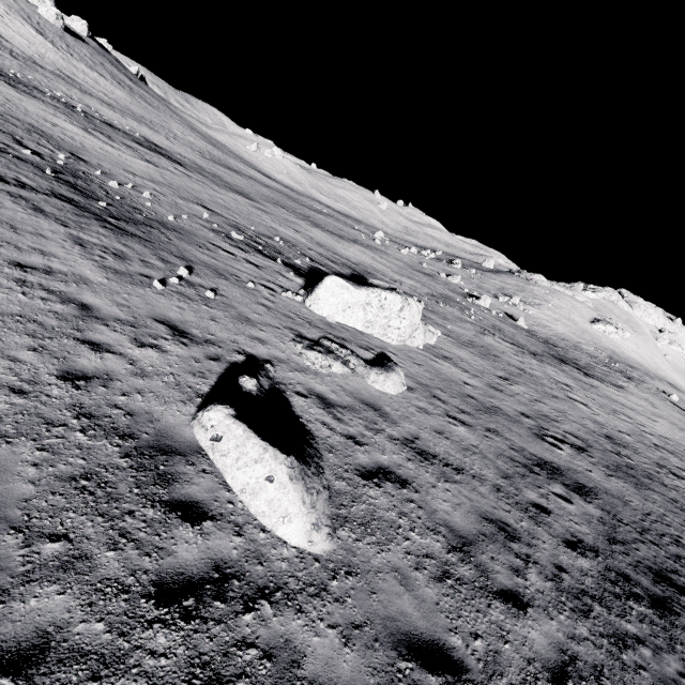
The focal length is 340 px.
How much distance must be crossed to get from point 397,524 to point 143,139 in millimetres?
40863

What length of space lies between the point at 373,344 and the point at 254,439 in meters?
9.45

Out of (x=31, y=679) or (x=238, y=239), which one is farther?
(x=238, y=239)

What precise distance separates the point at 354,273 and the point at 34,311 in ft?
73.3

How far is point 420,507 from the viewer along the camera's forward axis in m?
7.11

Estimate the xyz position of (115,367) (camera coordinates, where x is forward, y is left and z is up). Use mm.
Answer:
(6602, 4384, -485)

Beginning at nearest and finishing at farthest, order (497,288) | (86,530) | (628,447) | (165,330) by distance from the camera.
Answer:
(86,530) < (165,330) < (628,447) < (497,288)

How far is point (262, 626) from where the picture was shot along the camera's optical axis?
4.04m

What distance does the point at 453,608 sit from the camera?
541cm

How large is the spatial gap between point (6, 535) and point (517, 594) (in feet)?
25.4

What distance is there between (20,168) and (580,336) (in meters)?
75.5

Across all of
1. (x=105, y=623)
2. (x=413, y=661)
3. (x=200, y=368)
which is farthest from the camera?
(x=200, y=368)

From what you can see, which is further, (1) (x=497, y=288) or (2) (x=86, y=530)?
(1) (x=497, y=288)

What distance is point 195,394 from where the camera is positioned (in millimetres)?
6980

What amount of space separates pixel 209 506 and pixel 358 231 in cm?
5723

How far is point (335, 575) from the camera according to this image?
5.00 m

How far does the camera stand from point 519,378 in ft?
72.8

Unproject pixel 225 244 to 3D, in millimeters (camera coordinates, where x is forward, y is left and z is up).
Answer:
(16906, 5785, 4834)

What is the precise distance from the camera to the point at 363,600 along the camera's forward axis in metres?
4.86

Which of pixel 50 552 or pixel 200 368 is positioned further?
pixel 200 368

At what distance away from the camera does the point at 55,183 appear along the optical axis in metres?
13.2

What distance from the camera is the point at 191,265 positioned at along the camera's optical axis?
1253cm

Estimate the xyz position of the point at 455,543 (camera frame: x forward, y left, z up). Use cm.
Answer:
(669, -221, -392)
